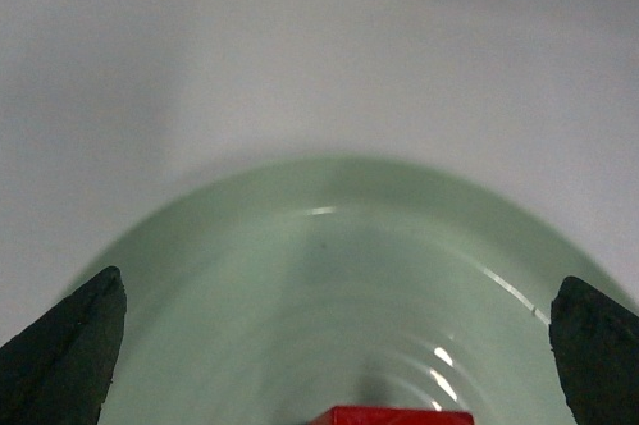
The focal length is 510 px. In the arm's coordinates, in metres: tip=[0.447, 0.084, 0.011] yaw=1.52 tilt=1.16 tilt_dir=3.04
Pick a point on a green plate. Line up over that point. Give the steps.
Green plate: at (299, 288)
Where the gripper would land: (304, 358)
Gap right in the image: about -0.002 m
Gap up in the image: about 0.020 m
Image right, in the arm's axes = (cos(yaw), sin(yaw)) = (cos(1.52), sin(1.52)) = (0.051, 0.999)
Image up, in the arm's axes = (-sin(yaw), cos(yaw)) = (-0.999, 0.051)
Move = gap right * image right + gap up * image up = -0.002 * (0.051, 0.999) + 0.020 * (-0.999, 0.051) = (-0.020, -0.001) m
New position = tip + move = (0.447, 0.084) + (-0.020, -0.001) = (0.427, 0.083) m
Length of the move = sqrt((-0.020)^2 + (-0.001)^2) = 0.02002 m
Lined up already (within 0.02 m)? 0.02002 >= 0.02, so no
